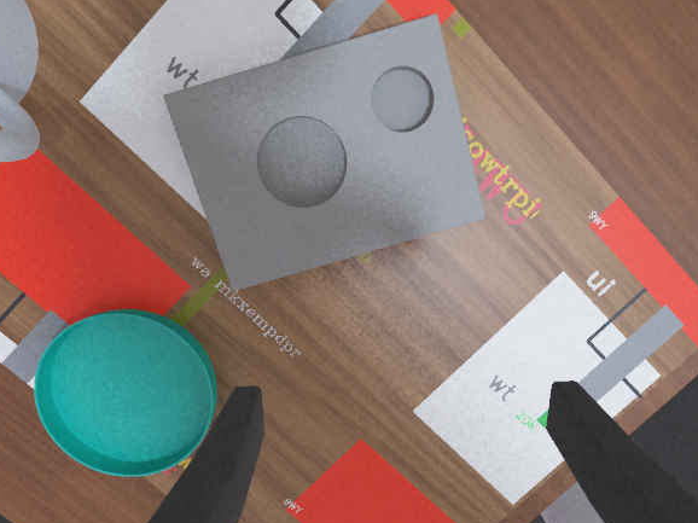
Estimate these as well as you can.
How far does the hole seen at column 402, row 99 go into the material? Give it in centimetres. 0.7 cm
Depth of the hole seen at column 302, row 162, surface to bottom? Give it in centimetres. 0.7 cm
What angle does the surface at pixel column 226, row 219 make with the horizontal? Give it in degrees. 0 degrees
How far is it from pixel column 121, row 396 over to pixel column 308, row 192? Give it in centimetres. 12.8 cm
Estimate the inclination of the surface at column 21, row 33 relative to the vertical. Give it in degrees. 0 degrees
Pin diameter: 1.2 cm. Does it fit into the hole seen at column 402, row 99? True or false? true
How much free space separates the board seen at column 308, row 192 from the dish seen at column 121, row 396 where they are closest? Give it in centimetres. 3.0 cm
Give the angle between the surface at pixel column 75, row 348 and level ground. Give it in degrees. 0 degrees
